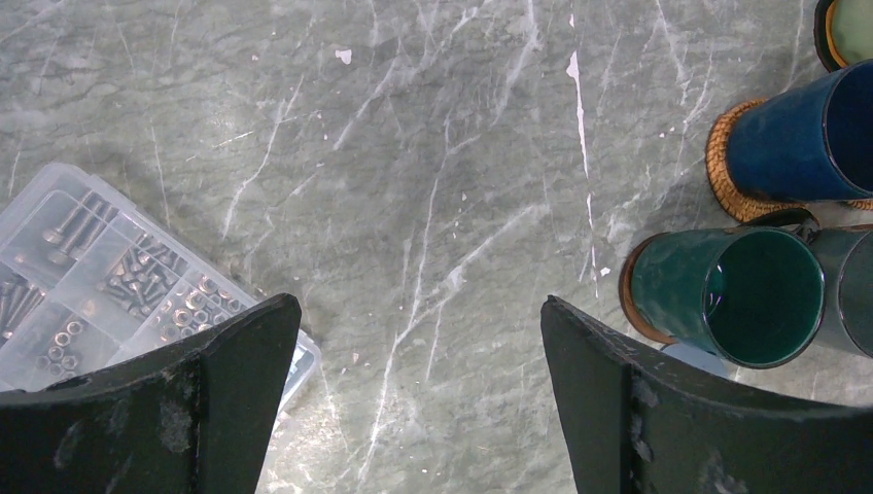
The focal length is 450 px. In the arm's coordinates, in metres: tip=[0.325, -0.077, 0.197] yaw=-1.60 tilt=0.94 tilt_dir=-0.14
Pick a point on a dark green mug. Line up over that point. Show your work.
Dark green mug: at (723, 287)
Going straight down, the gripper lands at: (389, 284)
Gap right in the picture ≈ 0.265 m
Gap up in the picture ≈ -0.001 m
Picture right, in the arm's axes = (cos(yaw), sin(yaw)) = (cos(-1.60), sin(-1.60)) = (-0.029, -1.000)
Picture up, in the arm's axes = (-sin(yaw), cos(yaw)) = (1.000, -0.029)
Move = gap right × picture right + gap up × picture up = 0.265 × (-0.029, -1.000) + (-0.001) × (1.000, -0.029) = (-0.009, -0.265) m
Target = tip + move = (0.325, -0.077) + (-0.009, -0.265) = (0.316, -0.342) m
Distance to move = √((-0.009)² + (-0.265)²) = 0.265 m
Already lined up (within 0.02 m)? 0.265 ≥ 0.02, so no
